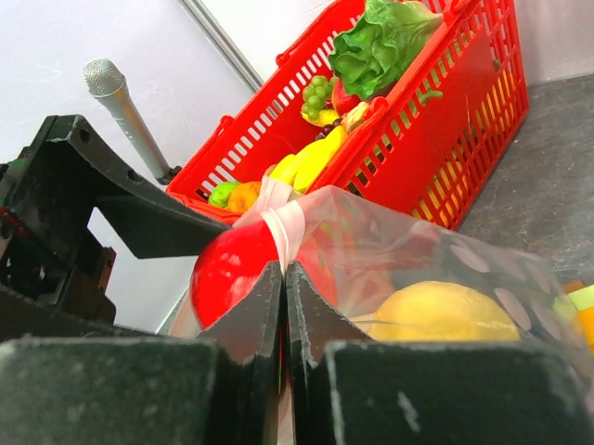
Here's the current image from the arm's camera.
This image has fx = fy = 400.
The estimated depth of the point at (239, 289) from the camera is 182 mm.
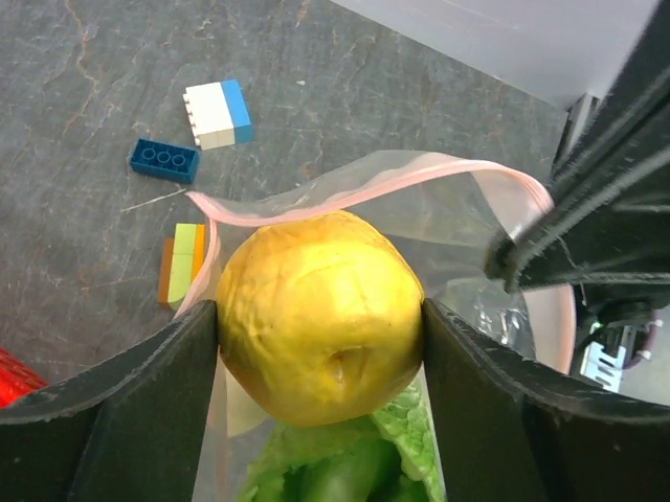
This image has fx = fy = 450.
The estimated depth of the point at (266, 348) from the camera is 124 mm.
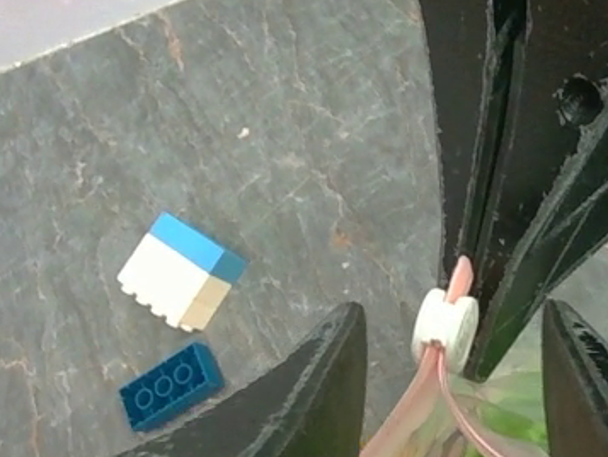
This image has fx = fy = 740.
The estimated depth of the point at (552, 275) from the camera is 165 mm.
